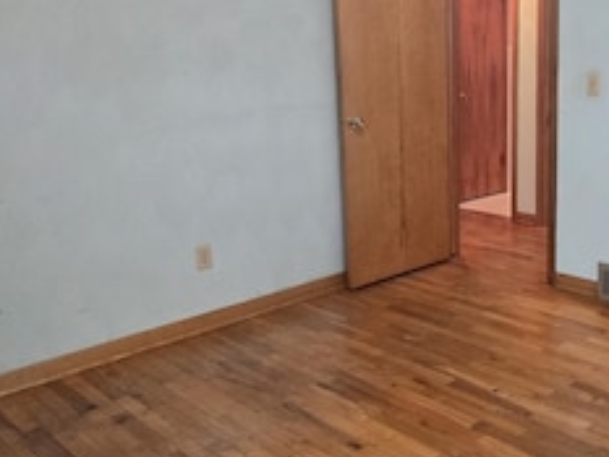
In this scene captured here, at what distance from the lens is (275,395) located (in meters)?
2.59

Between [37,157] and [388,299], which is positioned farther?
[388,299]

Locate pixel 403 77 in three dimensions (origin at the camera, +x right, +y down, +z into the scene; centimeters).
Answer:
(51, -77, 352)

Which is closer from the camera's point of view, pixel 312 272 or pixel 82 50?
pixel 82 50

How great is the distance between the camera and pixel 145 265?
307 centimetres

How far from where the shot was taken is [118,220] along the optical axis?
9.76ft

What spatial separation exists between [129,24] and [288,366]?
4.64 ft

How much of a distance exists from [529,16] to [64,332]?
3280mm

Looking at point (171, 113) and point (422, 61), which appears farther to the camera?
point (422, 61)

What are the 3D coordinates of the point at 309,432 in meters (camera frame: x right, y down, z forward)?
(0.04, 0.63, 2.31)

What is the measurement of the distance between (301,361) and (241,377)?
22 centimetres

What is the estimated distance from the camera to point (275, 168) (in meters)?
3.33

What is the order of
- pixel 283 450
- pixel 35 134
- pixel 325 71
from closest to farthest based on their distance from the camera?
pixel 283 450
pixel 35 134
pixel 325 71

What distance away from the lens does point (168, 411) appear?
2579 mm

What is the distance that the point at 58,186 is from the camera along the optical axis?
9.27ft

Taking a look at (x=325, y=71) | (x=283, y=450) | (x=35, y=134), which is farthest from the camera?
(x=325, y=71)

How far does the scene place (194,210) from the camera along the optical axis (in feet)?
10.3

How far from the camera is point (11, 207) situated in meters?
2.75

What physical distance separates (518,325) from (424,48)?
1523mm

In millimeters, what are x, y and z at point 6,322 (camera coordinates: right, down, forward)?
(-965, 308, 2821)

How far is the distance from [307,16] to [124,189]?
43.1 inches

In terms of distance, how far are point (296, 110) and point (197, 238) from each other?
0.72 meters

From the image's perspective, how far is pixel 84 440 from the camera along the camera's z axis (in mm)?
2464
